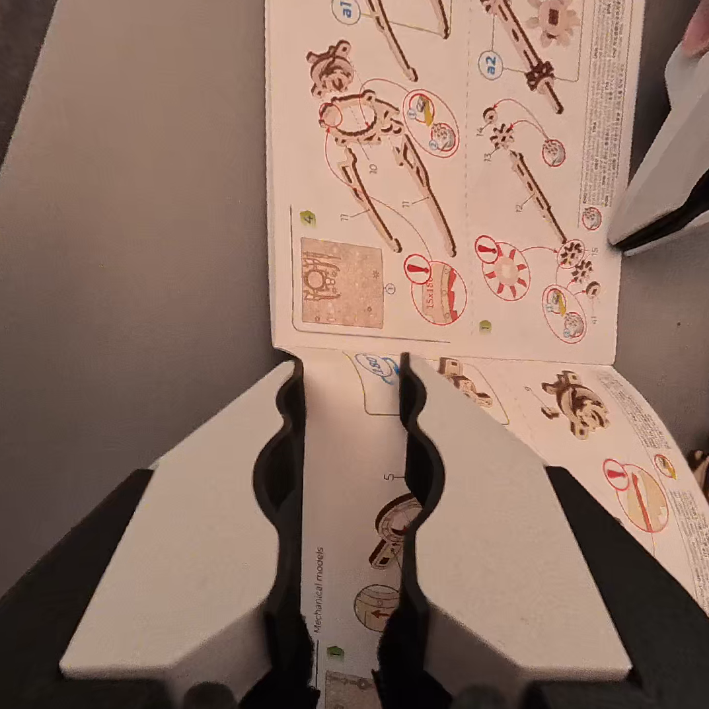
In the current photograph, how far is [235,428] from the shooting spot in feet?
0.340

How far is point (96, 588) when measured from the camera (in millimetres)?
70

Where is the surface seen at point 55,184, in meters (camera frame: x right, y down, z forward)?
(-0.090, -0.050, 0.167)

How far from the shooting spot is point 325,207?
187 mm

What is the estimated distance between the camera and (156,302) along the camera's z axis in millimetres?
174

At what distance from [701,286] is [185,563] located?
0.237 m

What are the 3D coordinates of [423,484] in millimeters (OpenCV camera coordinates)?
(13, 26, 102)

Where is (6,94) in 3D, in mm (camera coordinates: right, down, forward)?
(-102, -75, 165)

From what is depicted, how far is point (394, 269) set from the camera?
19.3cm

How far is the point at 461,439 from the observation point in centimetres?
10.0

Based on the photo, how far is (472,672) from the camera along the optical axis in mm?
63

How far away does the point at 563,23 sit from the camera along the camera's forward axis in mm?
212

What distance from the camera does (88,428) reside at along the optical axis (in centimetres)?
16.7
